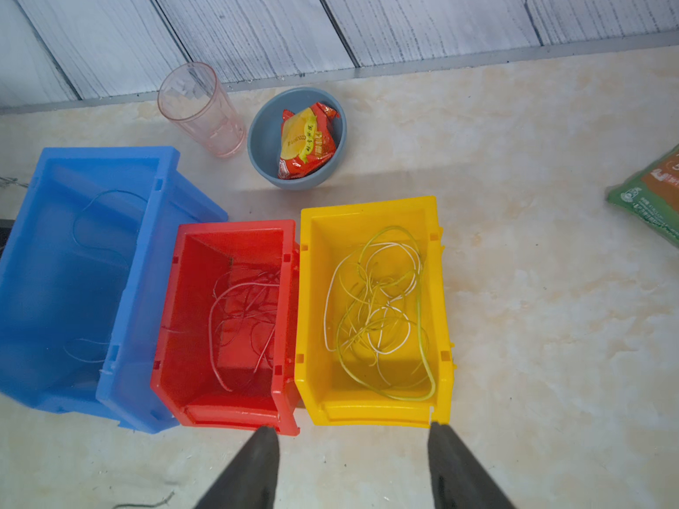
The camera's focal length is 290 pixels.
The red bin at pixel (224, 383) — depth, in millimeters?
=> 315 millimeters
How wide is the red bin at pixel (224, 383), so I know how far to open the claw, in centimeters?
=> 12.2 centimeters
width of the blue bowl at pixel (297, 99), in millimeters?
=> 114 millimeters
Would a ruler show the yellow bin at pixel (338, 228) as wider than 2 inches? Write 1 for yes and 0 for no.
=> 1
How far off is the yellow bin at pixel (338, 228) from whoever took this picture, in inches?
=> 10.9 inches
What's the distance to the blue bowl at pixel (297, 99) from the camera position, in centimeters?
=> 35.0 centimeters
